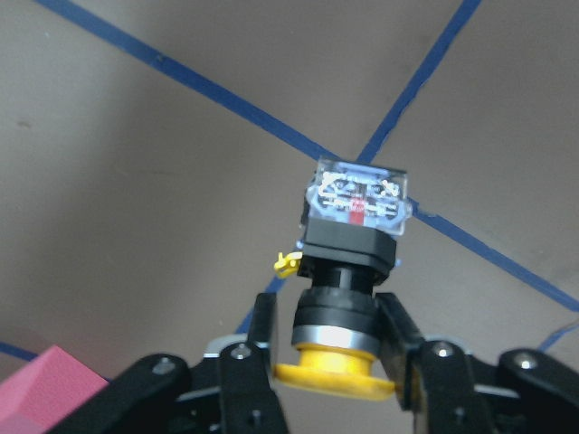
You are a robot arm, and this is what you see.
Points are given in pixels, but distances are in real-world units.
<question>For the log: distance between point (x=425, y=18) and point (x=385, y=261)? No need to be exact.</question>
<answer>0.18 meters</answer>
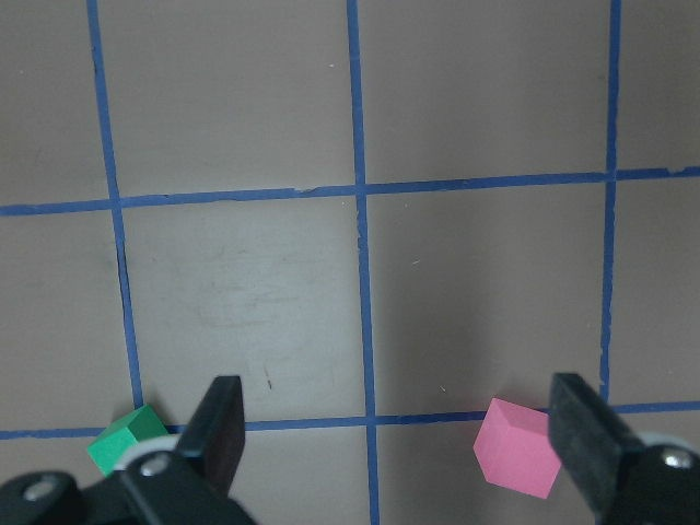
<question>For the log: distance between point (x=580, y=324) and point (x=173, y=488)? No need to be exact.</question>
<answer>0.49 meters</answer>
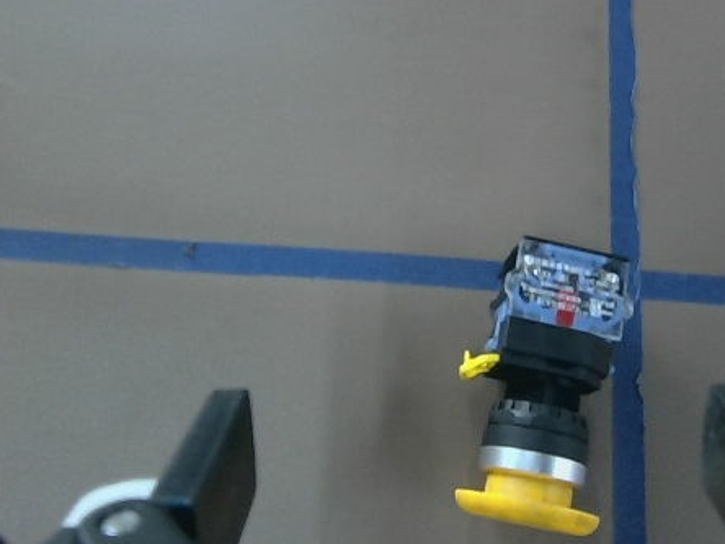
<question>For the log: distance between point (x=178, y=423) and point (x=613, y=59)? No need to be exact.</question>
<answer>0.19 meters</answer>
